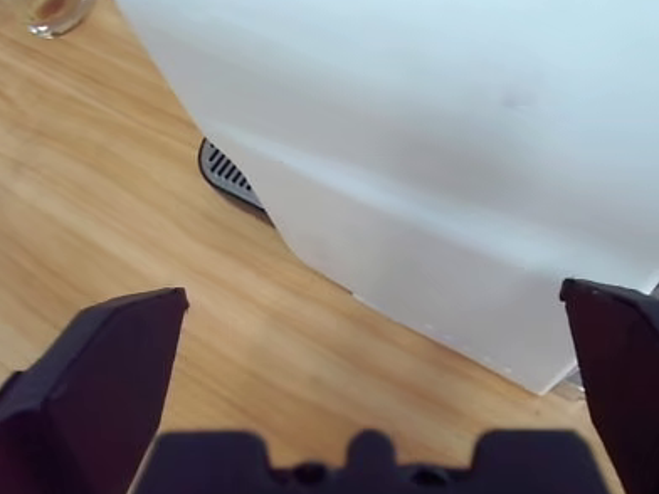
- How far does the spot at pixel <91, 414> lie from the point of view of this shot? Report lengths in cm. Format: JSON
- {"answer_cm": 8.3}
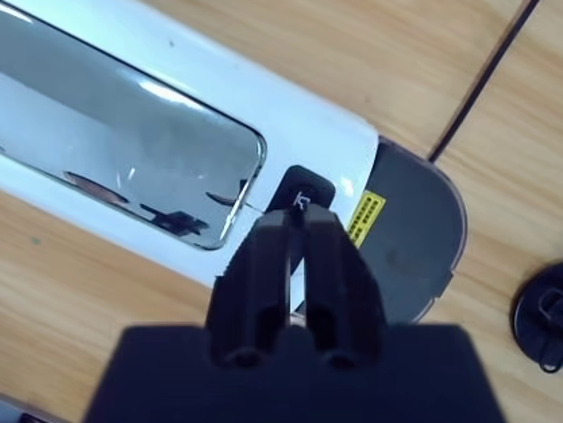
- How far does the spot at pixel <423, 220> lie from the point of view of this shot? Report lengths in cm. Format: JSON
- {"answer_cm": 20.1}
